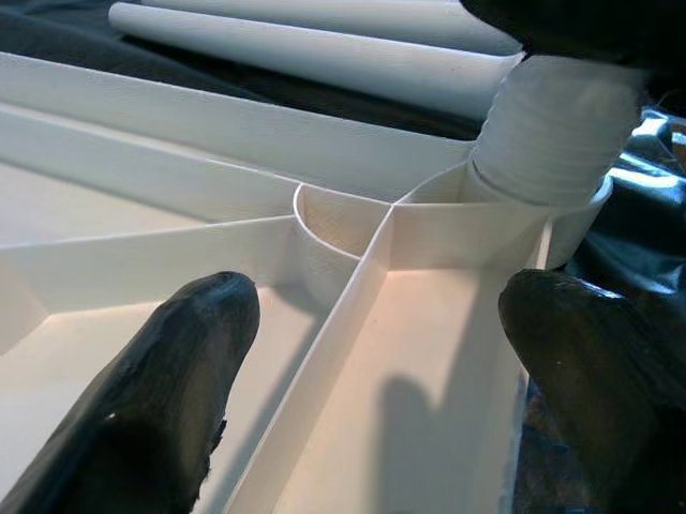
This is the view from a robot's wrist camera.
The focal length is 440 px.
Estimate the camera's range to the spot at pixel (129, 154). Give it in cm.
Roughly 22.1 cm from the viewpoint.
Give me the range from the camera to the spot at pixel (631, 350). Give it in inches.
Estimated at 2.5 in.
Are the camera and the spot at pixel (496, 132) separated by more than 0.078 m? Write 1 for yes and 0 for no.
1
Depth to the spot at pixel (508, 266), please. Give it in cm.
Its depth is about 18.3 cm.
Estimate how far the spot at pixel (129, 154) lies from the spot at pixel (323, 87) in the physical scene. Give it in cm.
15.3 cm or so.
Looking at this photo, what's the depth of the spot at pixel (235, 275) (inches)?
3.8 in from the camera.
